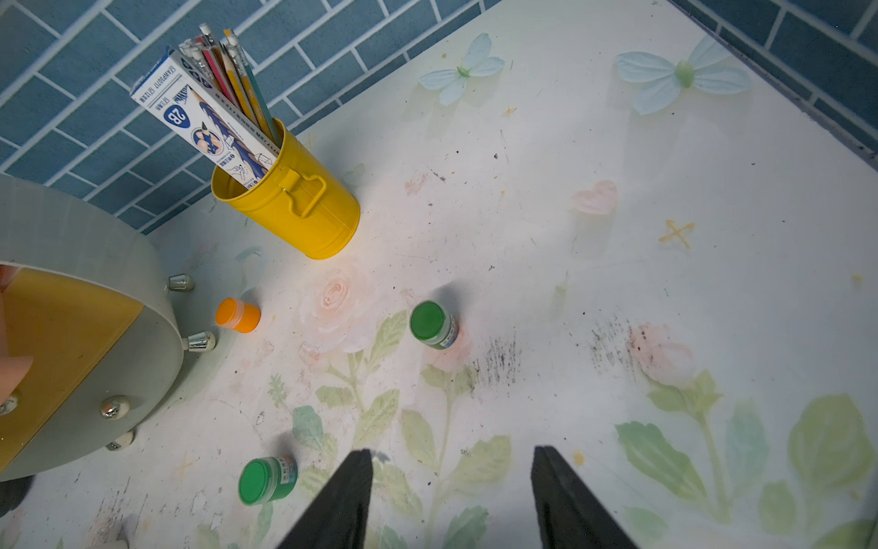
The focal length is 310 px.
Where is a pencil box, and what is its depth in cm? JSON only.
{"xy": [175, 92], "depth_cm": 24.4}
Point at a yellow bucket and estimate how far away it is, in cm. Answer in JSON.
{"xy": [300, 202], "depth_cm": 31.0}
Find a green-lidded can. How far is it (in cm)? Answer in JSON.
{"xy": [270, 475], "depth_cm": 26.7}
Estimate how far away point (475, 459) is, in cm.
23.9
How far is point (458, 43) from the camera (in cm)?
44.1
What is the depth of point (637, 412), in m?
0.21
